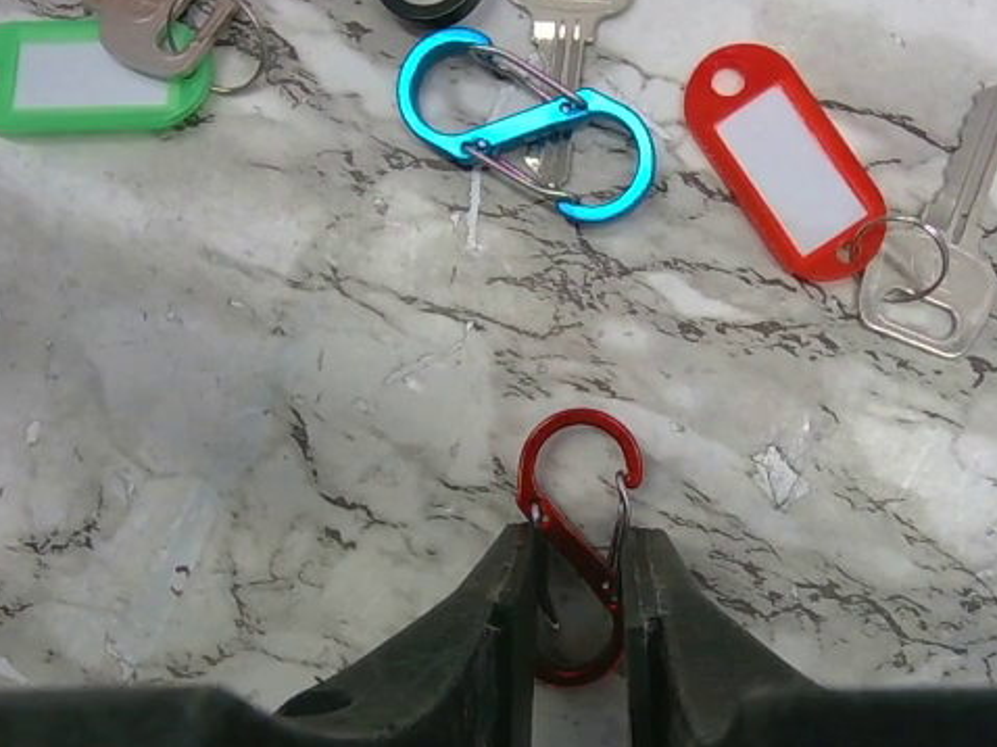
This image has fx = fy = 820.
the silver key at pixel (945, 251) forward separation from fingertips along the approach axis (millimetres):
34
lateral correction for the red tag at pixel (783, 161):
right
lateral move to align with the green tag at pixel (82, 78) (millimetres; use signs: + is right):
-94
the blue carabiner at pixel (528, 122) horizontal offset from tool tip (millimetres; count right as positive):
-9
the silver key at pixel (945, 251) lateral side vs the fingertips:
right
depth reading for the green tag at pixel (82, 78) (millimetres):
154
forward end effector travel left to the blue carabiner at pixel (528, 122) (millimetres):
58
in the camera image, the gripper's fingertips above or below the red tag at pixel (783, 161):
below
